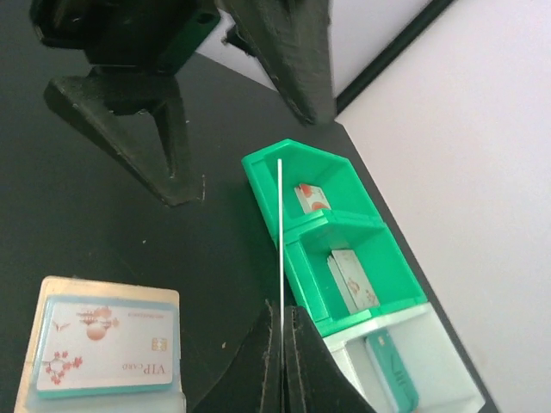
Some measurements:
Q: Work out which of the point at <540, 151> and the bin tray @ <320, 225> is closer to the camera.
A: the bin tray @ <320, 225>
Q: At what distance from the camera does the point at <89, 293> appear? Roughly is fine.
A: 249 millimetres
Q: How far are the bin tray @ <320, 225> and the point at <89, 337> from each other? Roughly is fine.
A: 250 millimetres
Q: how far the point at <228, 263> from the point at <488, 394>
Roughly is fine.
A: 526 millimetres
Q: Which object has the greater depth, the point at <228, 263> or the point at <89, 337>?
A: the point at <228, 263>
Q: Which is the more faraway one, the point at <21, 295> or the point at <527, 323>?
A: the point at <527, 323>
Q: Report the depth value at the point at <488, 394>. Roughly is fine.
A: 564 millimetres
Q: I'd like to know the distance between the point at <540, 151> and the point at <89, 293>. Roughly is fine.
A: 695 millimetres
